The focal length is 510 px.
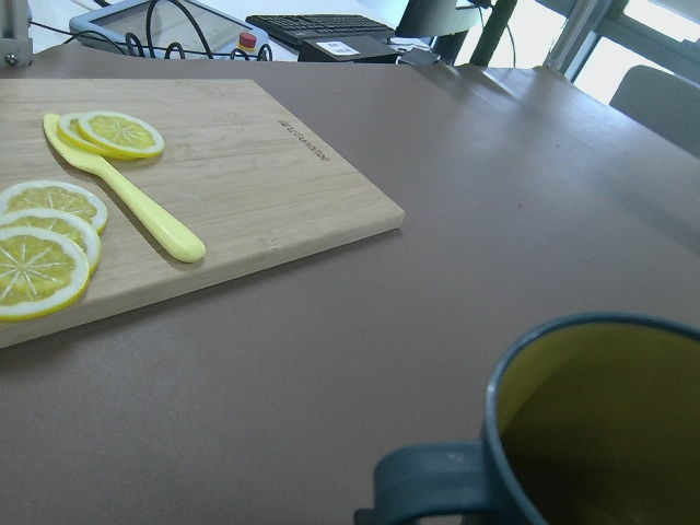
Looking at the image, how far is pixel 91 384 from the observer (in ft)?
0.792

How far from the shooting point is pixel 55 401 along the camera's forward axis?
0.750ft

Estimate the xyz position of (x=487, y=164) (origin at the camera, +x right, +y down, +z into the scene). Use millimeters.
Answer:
(171, -126, 636)

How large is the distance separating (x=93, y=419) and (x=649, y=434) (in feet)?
0.723

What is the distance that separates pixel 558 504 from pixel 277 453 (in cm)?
13.0

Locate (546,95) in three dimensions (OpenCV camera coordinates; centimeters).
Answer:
(39.9, -34.7, 103.7)

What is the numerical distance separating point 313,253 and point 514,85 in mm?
803

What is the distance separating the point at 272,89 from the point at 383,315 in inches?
13.66

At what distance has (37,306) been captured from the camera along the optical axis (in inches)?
9.27

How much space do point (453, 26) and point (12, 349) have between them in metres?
1.003

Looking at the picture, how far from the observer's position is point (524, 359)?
0.138m

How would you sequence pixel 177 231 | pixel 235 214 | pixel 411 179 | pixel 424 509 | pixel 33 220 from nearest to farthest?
pixel 424 509, pixel 33 220, pixel 177 231, pixel 235 214, pixel 411 179

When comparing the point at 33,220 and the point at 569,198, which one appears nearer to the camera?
the point at 33,220

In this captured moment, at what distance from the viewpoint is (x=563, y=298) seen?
1.496 feet

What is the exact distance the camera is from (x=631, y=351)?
14.3 centimetres

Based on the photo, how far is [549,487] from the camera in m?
0.174

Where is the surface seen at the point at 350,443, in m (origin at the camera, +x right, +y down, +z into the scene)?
(0.000, 0.093, 0.266)

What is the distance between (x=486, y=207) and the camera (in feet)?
1.775

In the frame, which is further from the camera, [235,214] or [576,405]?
[235,214]

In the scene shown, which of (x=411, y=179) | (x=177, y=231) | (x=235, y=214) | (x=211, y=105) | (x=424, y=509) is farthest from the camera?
(x=411, y=179)

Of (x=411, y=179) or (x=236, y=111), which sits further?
(x=411, y=179)

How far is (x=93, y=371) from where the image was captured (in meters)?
0.246

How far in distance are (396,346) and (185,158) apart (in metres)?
0.210
